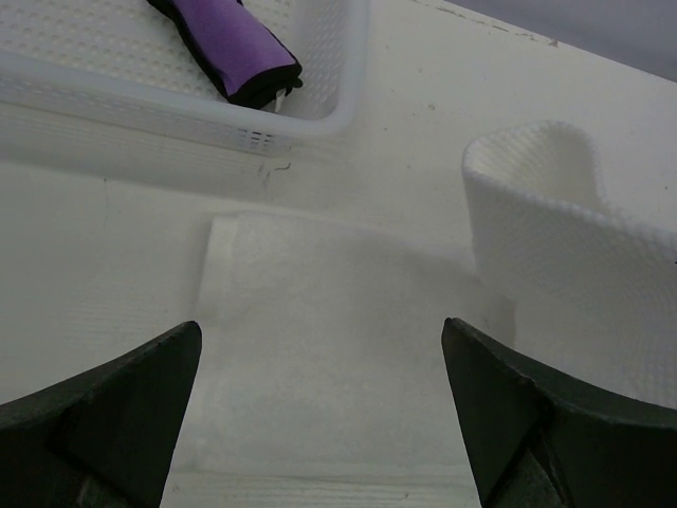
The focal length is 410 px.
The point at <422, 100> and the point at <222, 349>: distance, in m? The distance of the point at <422, 100> from the point at <222, 349> is about 0.325 metres.
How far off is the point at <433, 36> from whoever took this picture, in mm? The camera is separated from the point at <433, 36> by 472 millimetres.
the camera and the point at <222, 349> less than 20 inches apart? Yes.
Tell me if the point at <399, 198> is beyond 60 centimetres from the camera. No.
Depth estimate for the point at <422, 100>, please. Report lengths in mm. From the viewpoint of this photo, the point at <422, 100> is 442 millimetres away.
